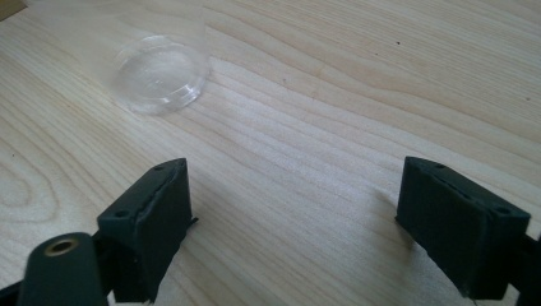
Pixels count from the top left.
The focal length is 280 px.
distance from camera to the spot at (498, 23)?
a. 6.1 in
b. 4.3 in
a
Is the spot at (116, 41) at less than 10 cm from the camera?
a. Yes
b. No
b
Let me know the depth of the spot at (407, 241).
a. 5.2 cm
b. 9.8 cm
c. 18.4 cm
b
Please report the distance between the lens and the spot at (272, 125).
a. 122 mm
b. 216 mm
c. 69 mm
a
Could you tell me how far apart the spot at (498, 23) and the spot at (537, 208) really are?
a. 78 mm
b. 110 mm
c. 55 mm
b
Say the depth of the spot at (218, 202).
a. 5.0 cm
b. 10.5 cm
b
